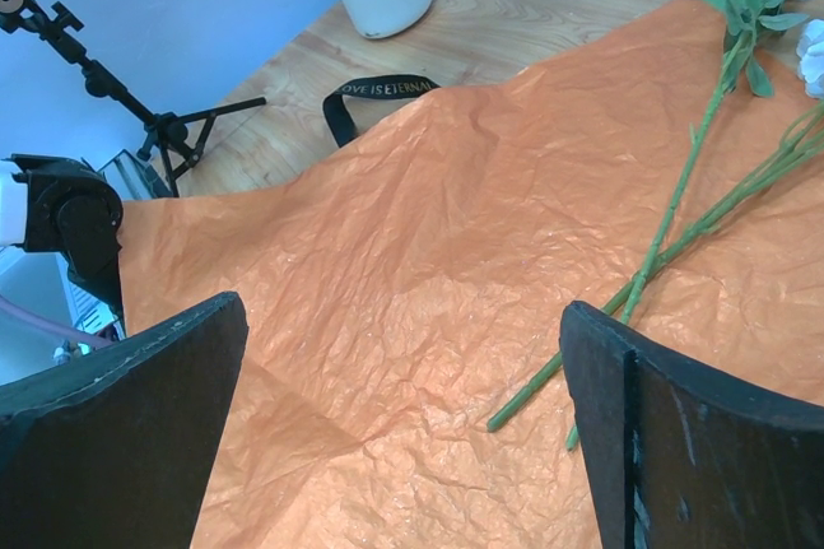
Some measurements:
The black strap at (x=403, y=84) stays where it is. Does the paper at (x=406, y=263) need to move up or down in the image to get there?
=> up
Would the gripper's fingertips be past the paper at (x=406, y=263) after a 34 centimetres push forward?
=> yes
